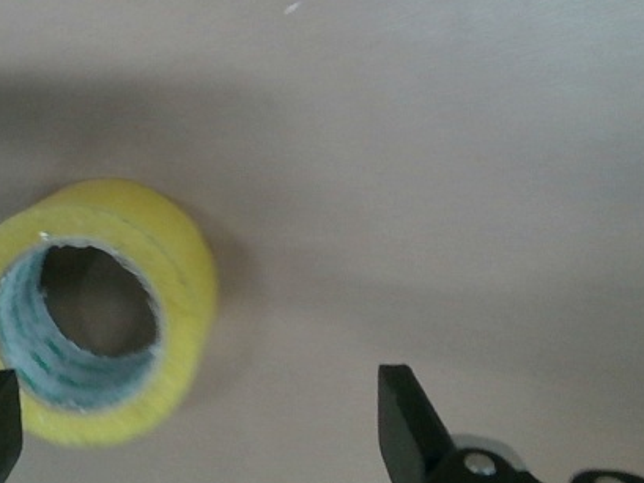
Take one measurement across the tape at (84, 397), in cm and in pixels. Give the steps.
Actual size ≈ 9.5 cm
Opposite edges: (7, 220), (180, 399)
Size in pixels = sqrt((180 - 7)^2 + (399 - 220)^2) = 249 px
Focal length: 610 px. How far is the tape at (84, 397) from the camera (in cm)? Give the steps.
Depth = focal length * actual size / size in pixels = 610 * 9.5 / 249 = 23.3 cm
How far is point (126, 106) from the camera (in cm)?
27.4
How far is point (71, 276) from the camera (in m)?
0.284
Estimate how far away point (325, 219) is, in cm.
27.4
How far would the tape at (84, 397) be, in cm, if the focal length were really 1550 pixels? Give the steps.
Depth = focal length * actual size / size in pixels = 1550 * 9.5 / 249 = 59.1 cm
